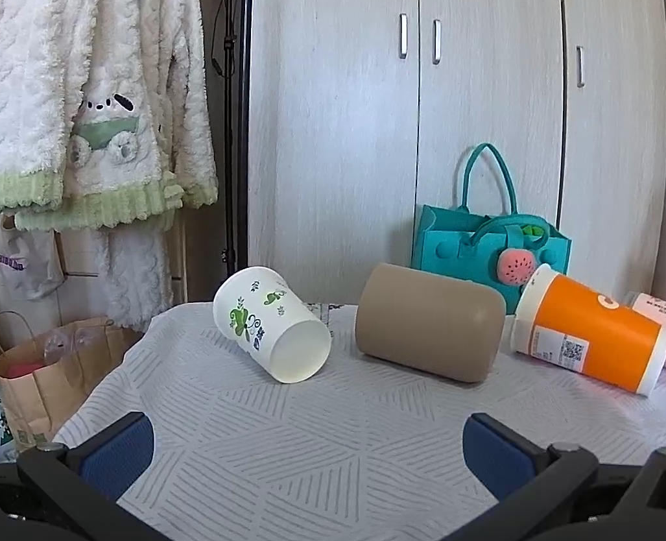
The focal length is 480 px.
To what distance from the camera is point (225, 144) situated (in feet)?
3.588

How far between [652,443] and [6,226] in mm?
1231

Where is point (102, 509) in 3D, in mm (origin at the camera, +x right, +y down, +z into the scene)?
(-38, 39, 66)

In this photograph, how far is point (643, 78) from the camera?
975 millimetres

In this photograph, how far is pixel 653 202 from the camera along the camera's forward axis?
105.7 cm

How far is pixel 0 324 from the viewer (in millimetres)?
1162

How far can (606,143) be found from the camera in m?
1.010

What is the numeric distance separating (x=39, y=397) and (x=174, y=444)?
74.6 centimetres

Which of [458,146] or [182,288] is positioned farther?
[182,288]

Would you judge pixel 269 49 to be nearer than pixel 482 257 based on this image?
No

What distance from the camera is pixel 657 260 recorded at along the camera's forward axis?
1099mm

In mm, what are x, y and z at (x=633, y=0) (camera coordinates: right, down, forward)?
(778, -706, 922)

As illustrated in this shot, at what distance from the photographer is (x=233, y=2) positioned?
114.6 centimetres

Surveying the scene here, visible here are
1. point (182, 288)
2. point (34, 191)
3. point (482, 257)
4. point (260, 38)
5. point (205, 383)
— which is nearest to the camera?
point (205, 383)

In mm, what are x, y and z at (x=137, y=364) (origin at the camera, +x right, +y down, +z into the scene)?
(-140, 66, 323)

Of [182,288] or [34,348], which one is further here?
[182,288]

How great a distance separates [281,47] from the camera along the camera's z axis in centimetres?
91.8

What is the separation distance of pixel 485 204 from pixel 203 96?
2.049 feet

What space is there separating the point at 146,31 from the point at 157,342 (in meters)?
0.598

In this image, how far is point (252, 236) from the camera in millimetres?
1009

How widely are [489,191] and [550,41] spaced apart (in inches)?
15.62

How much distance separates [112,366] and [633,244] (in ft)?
4.255

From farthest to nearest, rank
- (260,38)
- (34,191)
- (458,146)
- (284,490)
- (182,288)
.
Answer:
1. (182,288)
2. (458,146)
3. (260,38)
4. (34,191)
5. (284,490)
